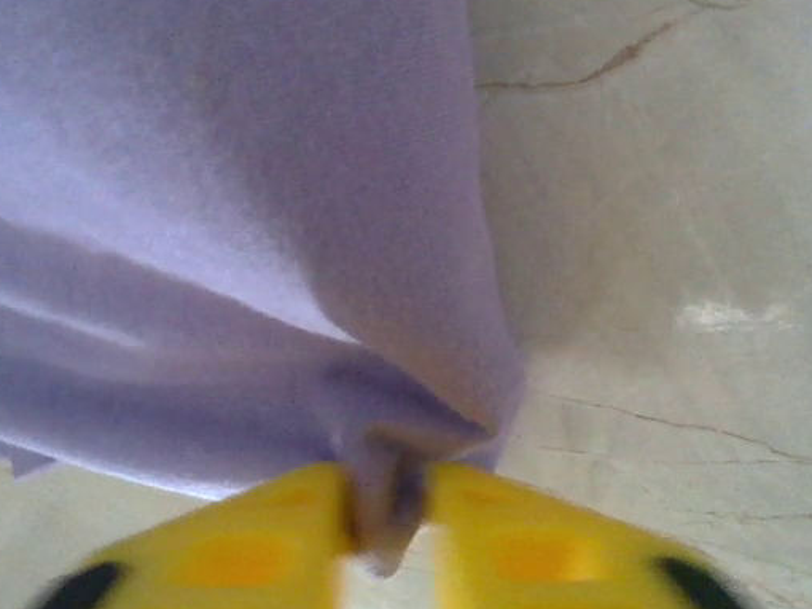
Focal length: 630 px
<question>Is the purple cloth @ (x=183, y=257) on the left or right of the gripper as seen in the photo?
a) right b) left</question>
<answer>b</answer>
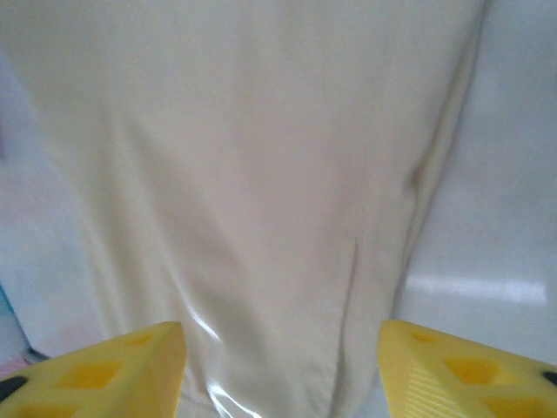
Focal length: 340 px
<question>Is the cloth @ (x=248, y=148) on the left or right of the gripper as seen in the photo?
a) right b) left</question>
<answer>b</answer>
